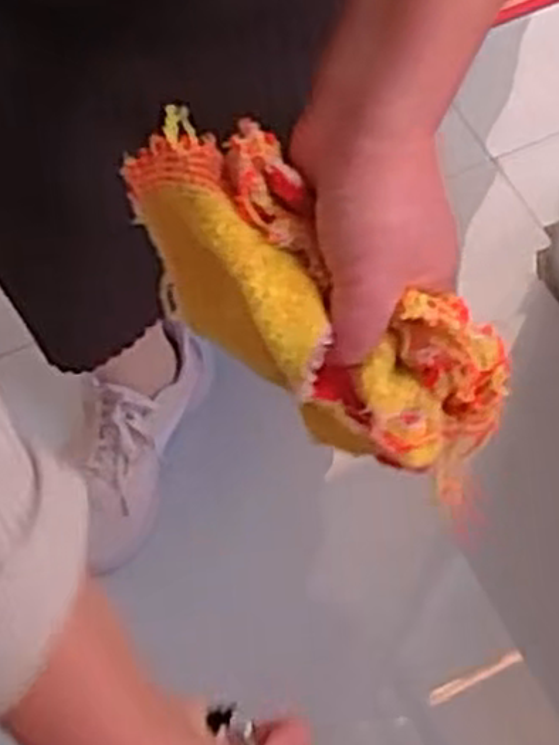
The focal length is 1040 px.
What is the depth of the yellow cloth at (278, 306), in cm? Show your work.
Endpoints: (136, 151), (478, 450)
Real size ≈ 19.6 cm
Size in the image = √((478 − 136)² + (450 − 151)²) = 454 px
Depth = focal length × real size ÷ size in the image = 1040 × 19.6 ÷ 454 = 44.9 cm
